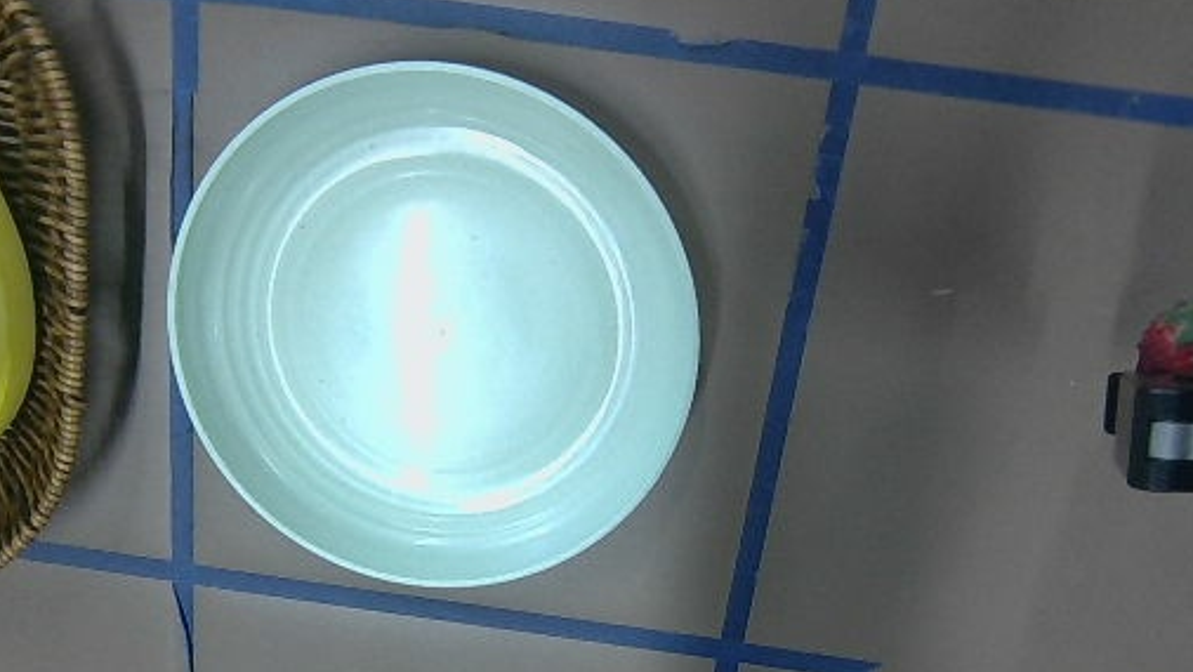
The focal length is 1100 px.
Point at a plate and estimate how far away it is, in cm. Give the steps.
Location: (432, 302)
Edge pixels: (170, 324), (696, 324)
Size in pixels = 696 - 170 = 526 px
True size ≈ 19.4 cm
Distance from the camera = focal length · true size / size in pixels = 1100 · 19.4 / 526 = 40.6 cm
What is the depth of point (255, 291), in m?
0.42
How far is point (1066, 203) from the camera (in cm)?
39.5
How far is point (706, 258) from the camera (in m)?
0.41
